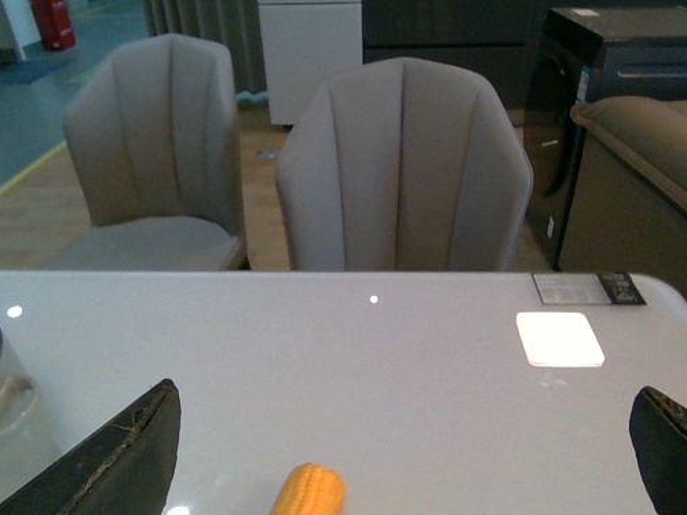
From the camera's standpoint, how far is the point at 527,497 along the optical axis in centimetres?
46.1

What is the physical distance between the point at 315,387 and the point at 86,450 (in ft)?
1.73

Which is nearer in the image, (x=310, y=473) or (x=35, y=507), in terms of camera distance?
(x=35, y=507)

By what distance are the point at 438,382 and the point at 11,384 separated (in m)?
0.40

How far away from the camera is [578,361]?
24.32 inches

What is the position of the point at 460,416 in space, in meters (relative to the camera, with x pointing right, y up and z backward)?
(0.119, -0.162, -0.549)

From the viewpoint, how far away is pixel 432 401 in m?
0.57

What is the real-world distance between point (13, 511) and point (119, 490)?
0.045ft

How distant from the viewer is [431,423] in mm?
541

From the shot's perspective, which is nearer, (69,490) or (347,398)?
(69,490)

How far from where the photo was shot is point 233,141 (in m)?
1.28

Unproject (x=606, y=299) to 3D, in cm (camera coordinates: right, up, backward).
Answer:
(35.0, -5.6, -71.5)

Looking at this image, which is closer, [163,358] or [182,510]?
[182,510]

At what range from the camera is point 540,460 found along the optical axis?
1.633 ft

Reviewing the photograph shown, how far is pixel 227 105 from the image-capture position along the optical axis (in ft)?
4.09

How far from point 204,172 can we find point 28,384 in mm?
976

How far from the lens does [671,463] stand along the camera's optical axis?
8.5 cm

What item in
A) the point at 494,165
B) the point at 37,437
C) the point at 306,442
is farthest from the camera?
the point at 494,165

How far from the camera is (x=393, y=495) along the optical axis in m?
0.46

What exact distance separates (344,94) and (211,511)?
0.76 meters

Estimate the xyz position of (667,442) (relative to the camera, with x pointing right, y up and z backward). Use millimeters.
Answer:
(53, -31, -87)

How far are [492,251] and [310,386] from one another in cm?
53.6

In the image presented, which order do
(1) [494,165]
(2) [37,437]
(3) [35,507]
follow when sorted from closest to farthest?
(3) [35,507]
(2) [37,437]
(1) [494,165]
